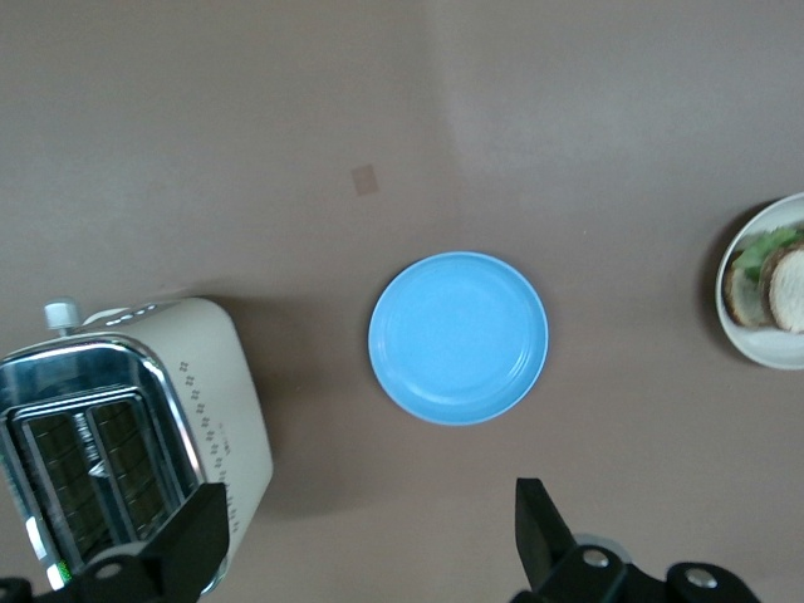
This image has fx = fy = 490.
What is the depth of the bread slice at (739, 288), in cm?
56.7
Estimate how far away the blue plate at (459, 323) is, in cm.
54.5
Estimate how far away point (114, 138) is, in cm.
51.3
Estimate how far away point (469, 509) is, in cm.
60.6
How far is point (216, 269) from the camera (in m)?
0.542
